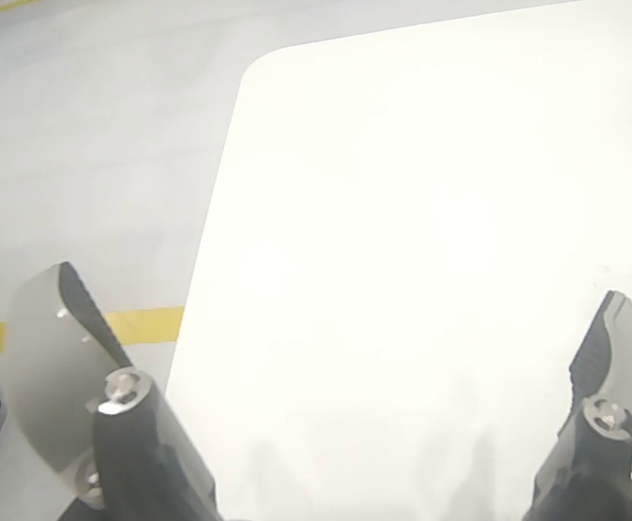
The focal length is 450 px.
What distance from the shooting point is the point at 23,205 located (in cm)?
174.8

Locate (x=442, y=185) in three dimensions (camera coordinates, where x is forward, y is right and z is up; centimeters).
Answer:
(35.7, 10.2, 6.1)

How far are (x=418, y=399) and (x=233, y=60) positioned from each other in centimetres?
202.5

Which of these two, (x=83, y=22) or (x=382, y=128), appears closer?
(x=382, y=128)

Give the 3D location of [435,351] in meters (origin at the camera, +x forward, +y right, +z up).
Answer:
(0.275, 0.075, -0.057)

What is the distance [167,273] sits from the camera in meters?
1.356

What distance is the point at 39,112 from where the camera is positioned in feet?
7.072

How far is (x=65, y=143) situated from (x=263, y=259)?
1.909 m

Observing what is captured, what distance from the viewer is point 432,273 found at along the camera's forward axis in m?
0.310

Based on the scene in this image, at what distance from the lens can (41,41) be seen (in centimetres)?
265.3

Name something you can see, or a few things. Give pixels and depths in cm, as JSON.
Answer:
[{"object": "bare white table", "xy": [541, 155], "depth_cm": 34.9}]

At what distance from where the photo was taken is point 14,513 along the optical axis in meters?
1.023

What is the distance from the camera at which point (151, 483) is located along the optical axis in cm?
7.4

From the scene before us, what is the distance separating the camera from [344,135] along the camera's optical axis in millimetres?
424

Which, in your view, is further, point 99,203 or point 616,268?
point 99,203

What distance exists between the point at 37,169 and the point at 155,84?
58.7 centimetres

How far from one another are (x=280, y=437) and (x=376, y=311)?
0.100m

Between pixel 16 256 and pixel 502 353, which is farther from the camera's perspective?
pixel 16 256
